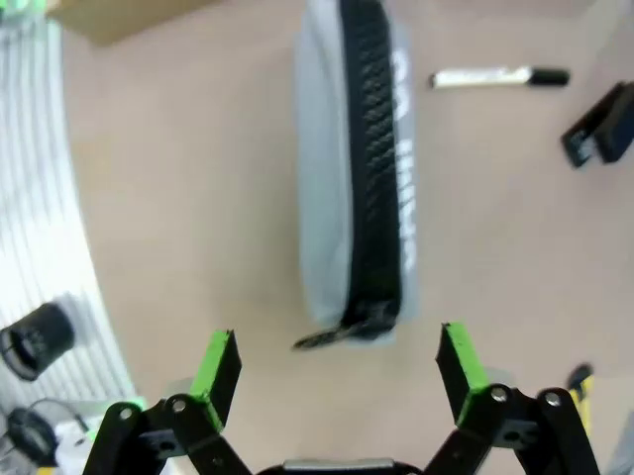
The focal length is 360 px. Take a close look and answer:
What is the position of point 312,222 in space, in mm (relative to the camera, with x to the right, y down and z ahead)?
(-2, -12, 199)

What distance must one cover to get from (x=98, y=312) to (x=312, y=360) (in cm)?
31.9

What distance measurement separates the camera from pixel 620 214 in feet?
0.901

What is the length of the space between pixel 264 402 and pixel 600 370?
383 millimetres

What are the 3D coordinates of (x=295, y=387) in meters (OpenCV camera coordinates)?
(-0.019, 0.125, 0.298)

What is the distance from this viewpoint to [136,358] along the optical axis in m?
0.290

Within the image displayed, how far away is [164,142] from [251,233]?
0.325ft

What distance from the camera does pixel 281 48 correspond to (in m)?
0.244

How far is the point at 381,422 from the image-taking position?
0.309 m

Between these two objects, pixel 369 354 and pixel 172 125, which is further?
pixel 369 354

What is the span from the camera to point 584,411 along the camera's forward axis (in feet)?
1.055

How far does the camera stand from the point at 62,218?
397 mm

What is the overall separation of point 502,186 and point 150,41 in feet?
1.026

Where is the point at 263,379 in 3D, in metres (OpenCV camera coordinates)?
(-0.047, 0.117, 0.296)

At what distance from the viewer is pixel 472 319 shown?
29.0 centimetres

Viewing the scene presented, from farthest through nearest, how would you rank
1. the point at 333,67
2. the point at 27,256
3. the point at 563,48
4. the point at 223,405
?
the point at 27,256 > the point at 563,48 > the point at 333,67 > the point at 223,405

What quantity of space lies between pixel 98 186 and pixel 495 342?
0.376m

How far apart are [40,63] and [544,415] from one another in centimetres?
61.4

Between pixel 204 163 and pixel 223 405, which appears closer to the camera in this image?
pixel 223 405

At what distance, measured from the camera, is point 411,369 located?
298 mm

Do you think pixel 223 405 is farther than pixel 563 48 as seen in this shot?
No

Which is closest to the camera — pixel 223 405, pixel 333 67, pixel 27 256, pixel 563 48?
pixel 223 405

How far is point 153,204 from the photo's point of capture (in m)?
0.265
